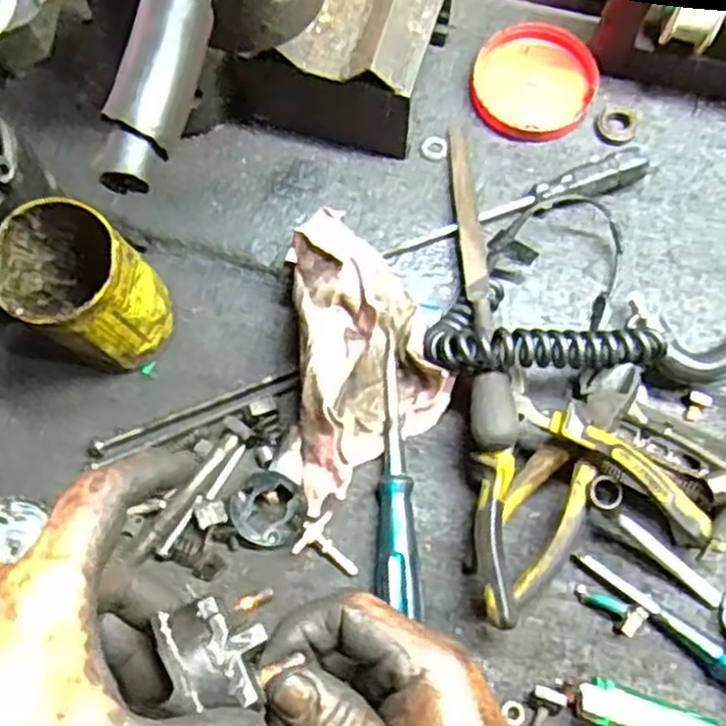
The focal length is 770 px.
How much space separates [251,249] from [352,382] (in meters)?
0.12

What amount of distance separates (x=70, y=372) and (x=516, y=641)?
0.34m

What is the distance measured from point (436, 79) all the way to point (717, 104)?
0.20m

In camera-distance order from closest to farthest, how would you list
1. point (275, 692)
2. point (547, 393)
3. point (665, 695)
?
point (275, 692) → point (665, 695) → point (547, 393)

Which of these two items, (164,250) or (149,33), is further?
(164,250)

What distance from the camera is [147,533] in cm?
48.2

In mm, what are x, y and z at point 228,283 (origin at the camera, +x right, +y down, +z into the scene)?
(-93, -55, 535)

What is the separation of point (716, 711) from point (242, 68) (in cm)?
49.8

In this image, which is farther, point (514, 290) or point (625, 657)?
point (514, 290)

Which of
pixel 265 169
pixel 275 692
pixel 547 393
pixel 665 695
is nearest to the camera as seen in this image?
pixel 275 692

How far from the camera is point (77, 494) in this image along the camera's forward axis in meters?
0.27

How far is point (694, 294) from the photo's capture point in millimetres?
519

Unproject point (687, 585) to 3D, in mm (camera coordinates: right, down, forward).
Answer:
(193, 133, 460)

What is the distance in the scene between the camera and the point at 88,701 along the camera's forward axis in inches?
9.55

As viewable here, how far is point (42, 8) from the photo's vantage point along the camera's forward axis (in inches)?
15.64

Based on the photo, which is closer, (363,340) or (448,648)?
(448,648)

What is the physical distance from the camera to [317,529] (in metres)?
0.47

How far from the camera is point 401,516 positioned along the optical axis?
0.47 meters

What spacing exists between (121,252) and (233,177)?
145mm

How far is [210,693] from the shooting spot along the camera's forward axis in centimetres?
27.5

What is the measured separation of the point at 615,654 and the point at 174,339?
1.124ft

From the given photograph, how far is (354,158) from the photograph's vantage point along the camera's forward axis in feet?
1.84

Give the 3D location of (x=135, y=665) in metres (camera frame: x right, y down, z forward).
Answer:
(-0.090, 0.119, 0.304)
